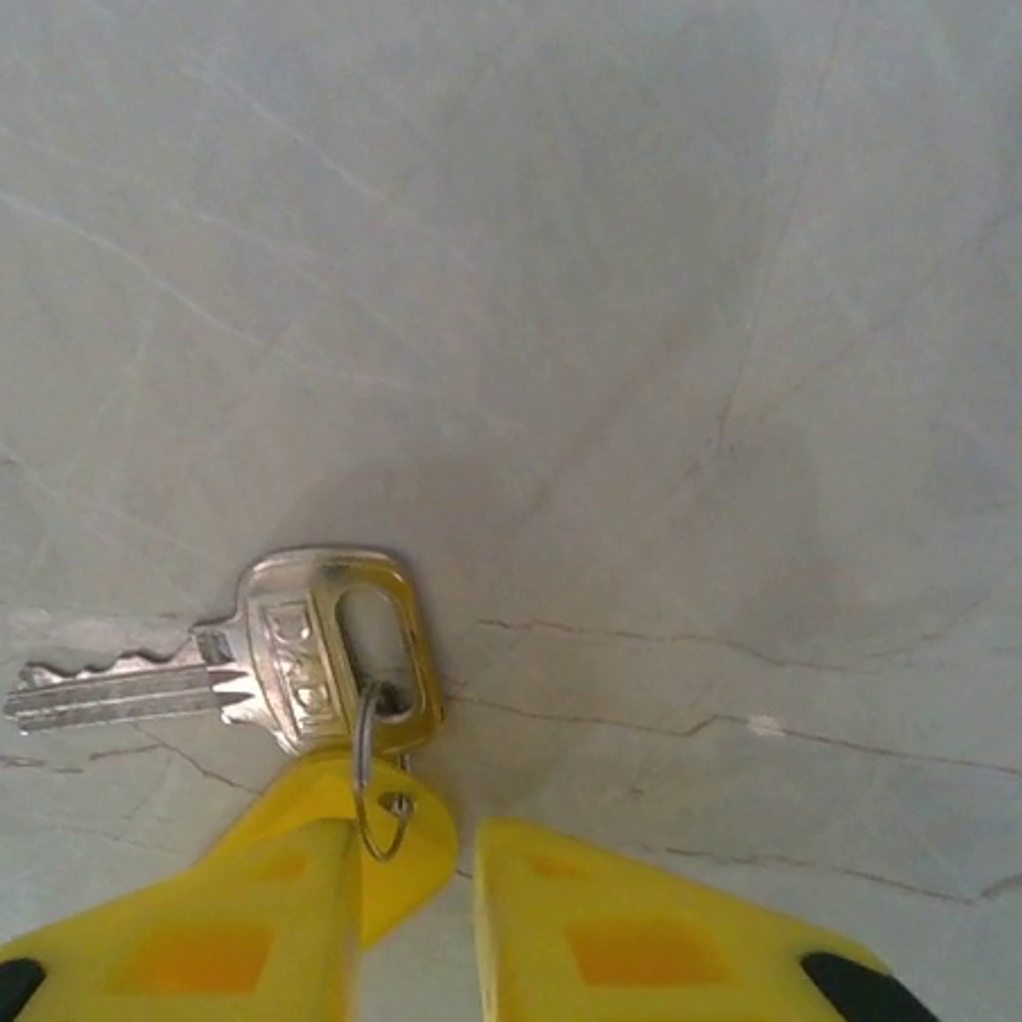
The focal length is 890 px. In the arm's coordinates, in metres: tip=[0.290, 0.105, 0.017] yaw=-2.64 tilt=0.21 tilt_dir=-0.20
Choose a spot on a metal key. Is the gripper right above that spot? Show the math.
Metal key: at (279, 668)
Going straight down, the gripper lands at: (423, 827)
Error right in the picture ≈ -0.016 m
Error up in the picture ≈ 0.017 m
Picture right, in the arm's axes = (cos(yaw), sin(yaw)) = (cos(-2.64), sin(-2.64)) = (-0.877, -0.481)
Picture up, in the arm's axes = (-sin(yaw), cos(yaw)) = (0.481, -0.877)
Move = error right × picture right + error up × picture up = -0.016 × (-0.877, -0.481) + 0.017 × (0.481, -0.877) = (0.022, -0.007) m
New position = tip + move = (0.290, 0.105) + (0.022, -0.007) = (0.312, 0.098) m
Length of the move = √(0.022² + (-0.007)²) = 0.023 m
Lined up (within 0.02 m)? 0.023 ≥ 0.02, so no
